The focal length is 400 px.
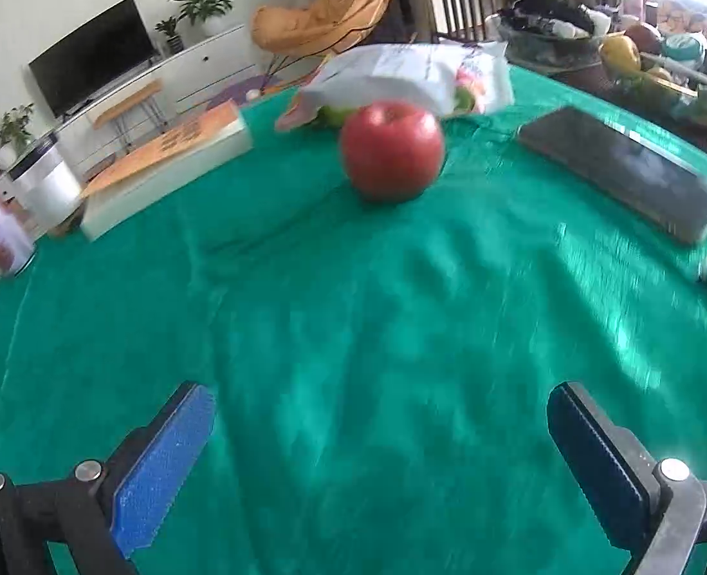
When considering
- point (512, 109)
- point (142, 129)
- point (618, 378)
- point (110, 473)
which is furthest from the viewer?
point (142, 129)

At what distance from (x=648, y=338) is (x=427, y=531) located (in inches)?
5.09

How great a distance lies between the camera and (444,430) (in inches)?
5.96

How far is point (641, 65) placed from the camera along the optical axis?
36.2 cm

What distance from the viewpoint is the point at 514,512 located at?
0.397ft

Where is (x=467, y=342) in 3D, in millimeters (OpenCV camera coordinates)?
(52, 26, 174)

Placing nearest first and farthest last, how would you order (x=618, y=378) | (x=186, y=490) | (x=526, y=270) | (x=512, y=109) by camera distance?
(x=618, y=378) < (x=186, y=490) < (x=526, y=270) < (x=512, y=109)

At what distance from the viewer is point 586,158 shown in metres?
0.22

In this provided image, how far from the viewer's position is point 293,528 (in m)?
0.14

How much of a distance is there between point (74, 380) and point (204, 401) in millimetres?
198

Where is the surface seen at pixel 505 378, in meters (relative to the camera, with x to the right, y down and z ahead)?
(0.064, 0.040, 0.158)

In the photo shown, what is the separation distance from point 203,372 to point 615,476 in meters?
0.20

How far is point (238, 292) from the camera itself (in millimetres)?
238

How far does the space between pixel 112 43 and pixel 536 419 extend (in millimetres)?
2974

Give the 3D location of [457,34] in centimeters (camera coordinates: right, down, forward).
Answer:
(54.3, -135.2, 175.0)

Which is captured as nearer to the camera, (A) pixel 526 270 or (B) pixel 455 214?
(A) pixel 526 270

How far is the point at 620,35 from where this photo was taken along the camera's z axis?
15.94 inches

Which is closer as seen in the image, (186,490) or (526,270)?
(186,490)

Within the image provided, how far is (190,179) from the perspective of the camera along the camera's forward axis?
363 millimetres

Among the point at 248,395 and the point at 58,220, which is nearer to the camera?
the point at 248,395

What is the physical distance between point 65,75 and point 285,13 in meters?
1.66

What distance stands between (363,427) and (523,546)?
8.3 centimetres

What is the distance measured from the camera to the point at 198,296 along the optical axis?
246 millimetres
